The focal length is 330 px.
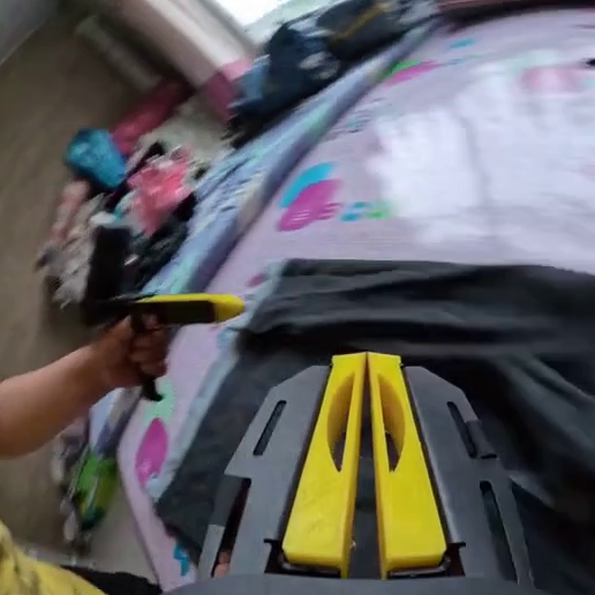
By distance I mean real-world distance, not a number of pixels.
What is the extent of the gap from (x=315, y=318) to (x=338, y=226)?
168 millimetres

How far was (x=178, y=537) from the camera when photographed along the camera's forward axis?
1.061 ft

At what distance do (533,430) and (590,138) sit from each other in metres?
0.328

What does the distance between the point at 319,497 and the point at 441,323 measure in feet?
0.684

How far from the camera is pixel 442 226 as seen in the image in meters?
0.317

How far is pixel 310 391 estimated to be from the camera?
0.096 metres

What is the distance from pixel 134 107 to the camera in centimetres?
198.2

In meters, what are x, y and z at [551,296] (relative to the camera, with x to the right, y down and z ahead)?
(0.181, -0.008, 0.190)

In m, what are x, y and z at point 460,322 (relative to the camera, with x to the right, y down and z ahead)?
(0.123, 0.016, 0.228)

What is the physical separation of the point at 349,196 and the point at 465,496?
0.480 meters

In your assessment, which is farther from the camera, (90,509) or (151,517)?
(90,509)

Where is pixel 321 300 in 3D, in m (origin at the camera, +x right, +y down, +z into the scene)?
(0.026, 0.003, 0.364)

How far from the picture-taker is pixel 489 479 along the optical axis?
0.191 ft

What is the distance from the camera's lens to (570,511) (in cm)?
10.7

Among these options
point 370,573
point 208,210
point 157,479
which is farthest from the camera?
point 208,210

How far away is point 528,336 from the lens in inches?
7.31

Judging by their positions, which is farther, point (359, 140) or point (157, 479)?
point (359, 140)

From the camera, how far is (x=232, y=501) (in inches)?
2.54

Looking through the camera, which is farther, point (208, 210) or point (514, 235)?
point (208, 210)

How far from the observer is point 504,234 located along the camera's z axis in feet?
0.843

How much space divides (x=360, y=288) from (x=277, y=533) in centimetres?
29.1

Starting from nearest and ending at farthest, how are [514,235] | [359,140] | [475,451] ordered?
[475,451], [514,235], [359,140]

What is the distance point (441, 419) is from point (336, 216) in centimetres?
43.2
